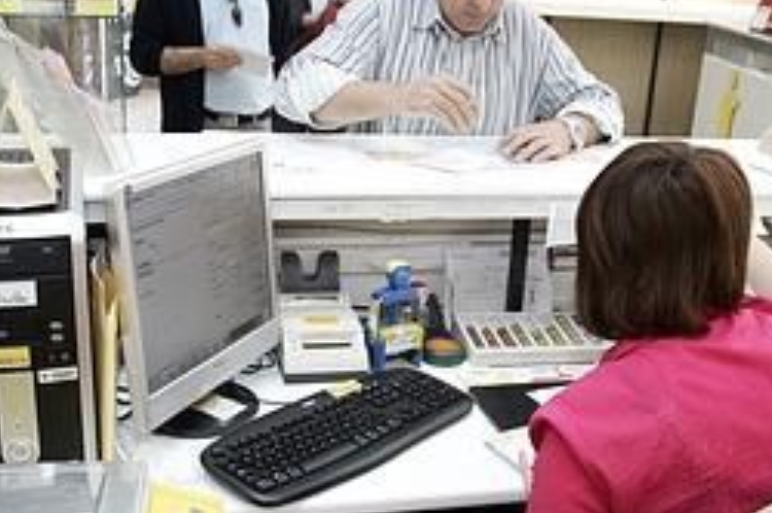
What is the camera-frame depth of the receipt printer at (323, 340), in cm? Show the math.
Opposite edges: (278, 347), (367, 347)
Real size across the view ~ 15.0 cm
Apparent size = 367 - 278 = 89 px
Focal length ~ 1020 px
Depth = focal length * real size / apparent size = 1020 * 15.0 / 89 = 171.9 cm
